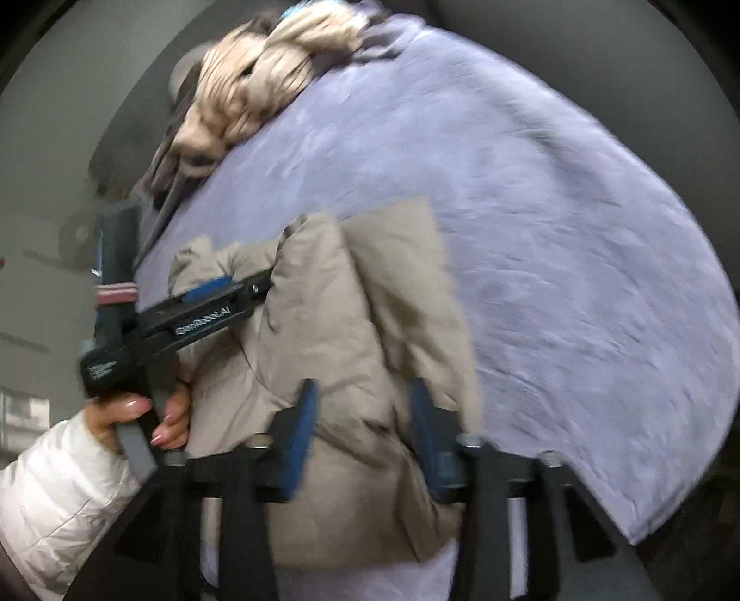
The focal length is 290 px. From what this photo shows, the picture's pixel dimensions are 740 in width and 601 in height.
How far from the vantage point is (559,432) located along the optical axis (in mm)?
144

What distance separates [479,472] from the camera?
6.3cm

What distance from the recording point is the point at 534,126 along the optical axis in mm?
188

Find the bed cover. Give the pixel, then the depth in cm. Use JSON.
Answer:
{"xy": [555, 231], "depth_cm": 17.6}

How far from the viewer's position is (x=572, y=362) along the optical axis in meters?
0.15

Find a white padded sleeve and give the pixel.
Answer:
(59, 485)

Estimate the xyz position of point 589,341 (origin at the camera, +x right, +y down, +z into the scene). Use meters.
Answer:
(0.153, 0.017, 0.150)

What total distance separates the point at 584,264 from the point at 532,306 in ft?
0.18

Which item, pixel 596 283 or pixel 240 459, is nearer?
pixel 240 459

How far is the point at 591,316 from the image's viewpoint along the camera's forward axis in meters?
0.15

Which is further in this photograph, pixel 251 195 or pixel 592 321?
pixel 251 195

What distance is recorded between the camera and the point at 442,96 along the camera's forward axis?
0.24 m

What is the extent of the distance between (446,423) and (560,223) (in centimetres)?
18.6

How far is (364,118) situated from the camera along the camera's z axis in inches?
12.10

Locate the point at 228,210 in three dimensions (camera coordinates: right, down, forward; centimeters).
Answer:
(-23.8, -18.5, 43.2)

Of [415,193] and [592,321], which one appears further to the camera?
[415,193]

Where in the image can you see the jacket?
[323, 301]

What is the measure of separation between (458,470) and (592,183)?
0.24 metres

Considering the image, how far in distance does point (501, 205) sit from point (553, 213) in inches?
1.77

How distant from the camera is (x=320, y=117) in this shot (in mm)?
363
